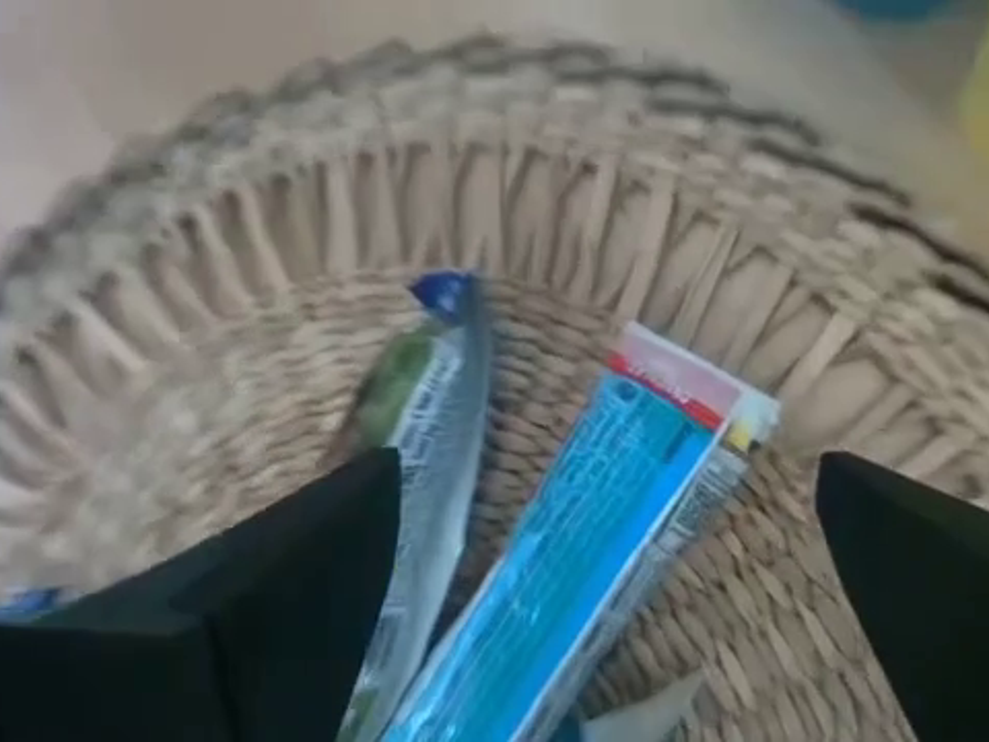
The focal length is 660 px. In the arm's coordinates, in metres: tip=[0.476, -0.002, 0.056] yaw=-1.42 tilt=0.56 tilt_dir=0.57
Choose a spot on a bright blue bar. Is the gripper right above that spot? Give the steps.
Bright blue bar: at (604, 547)
Spot straight below the gripper: (654, 477)
Error right in the image ≈ -0.010 m
Error up in the image ≈ -0.016 m
Image right, in the arm's axes = (cos(yaw), sin(yaw)) = (cos(-1.42), sin(-1.42)) = (0.150, -0.989)
Image up, in the arm's axes = (-sin(yaw), cos(yaw)) = (0.989, 0.150)
Move = error right * image right + error up * image up = -0.010 * (0.150, -0.989) + (-0.016) * (0.989, 0.150) = (-0.017, 0.007) m
New position = tip + move = (0.476, -0.002) + (-0.017, 0.007) = (0.459, 0.005) m
Distance to move = sqrt((-0.017)^2 + 0.007^2) = 0.018 m
Lined up (within 0.02 m)? 0.018 < 0.02, so yes
